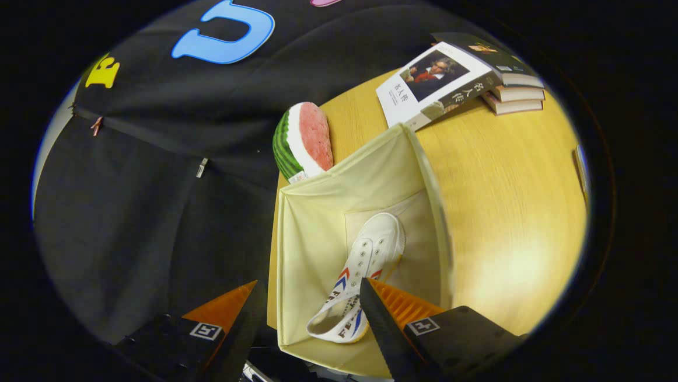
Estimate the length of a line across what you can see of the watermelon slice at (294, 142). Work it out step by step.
True span ≈ 14.1 cm
Edge pixels: (273, 146), (330, 138)
Span in the image = sqrt((330 - 273)^2 + (146 - 138)^2) = 58 px
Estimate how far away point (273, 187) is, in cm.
116.0
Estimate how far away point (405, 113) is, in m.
0.293
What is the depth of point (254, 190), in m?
1.070
